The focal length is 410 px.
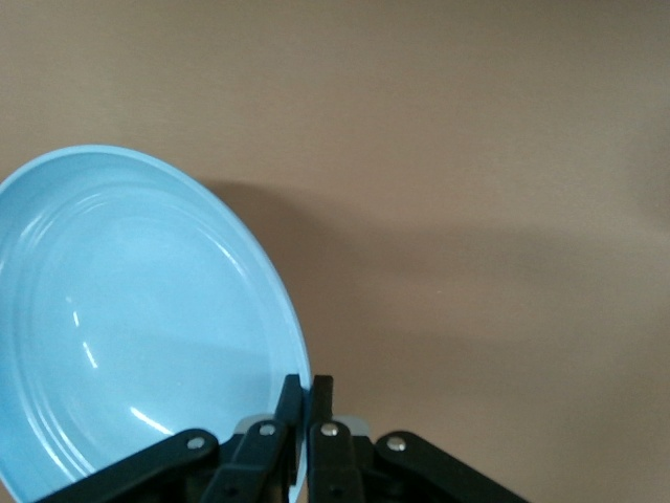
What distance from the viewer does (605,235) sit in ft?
0.829

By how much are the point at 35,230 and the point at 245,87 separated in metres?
0.134

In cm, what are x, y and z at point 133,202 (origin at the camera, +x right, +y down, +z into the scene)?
(-8.3, -2.1, 16.4)

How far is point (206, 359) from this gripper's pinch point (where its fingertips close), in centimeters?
5.0

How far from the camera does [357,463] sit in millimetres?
102

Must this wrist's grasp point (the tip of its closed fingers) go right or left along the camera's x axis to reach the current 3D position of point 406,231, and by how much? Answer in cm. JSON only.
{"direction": "right", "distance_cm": 5.4}

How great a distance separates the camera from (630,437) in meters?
0.276

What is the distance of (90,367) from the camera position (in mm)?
183

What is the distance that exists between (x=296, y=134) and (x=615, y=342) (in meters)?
0.246

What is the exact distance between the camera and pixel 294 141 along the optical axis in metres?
0.244

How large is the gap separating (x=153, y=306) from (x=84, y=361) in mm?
44

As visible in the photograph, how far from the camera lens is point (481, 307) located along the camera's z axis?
10.27 inches

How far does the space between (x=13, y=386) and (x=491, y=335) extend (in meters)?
0.259

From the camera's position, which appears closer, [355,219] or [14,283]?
[14,283]

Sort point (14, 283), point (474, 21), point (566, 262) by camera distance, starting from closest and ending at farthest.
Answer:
point (14, 283)
point (474, 21)
point (566, 262)

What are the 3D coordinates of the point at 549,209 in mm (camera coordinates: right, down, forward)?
(131, -27, 250)

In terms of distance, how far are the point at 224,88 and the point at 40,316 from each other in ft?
0.506

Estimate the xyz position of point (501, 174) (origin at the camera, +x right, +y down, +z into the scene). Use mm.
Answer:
(100, -48, 247)

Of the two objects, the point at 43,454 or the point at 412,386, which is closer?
the point at 43,454

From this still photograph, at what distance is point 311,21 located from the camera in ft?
0.764

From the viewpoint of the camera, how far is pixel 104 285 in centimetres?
17.6

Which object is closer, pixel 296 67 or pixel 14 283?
pixel 14 283

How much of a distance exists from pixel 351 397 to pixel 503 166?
0.178m

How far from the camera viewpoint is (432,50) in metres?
0.235

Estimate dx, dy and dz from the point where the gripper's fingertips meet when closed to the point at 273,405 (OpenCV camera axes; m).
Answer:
(-0.016, 0.004, 0.007)

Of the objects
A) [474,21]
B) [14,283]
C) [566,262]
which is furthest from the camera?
[566,262]

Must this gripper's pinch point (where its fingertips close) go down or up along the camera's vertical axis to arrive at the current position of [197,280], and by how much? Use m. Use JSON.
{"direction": "up", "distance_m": 0.048}
